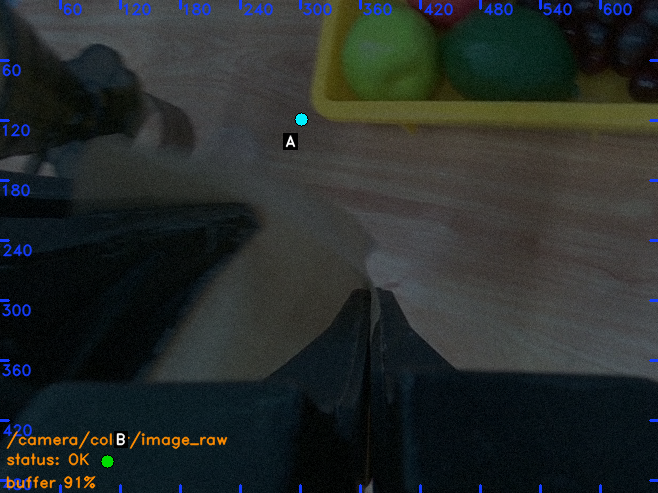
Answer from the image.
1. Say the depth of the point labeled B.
3.2 centimetres
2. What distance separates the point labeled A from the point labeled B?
39.1 centimetres
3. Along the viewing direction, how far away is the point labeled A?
40.2 centimetres
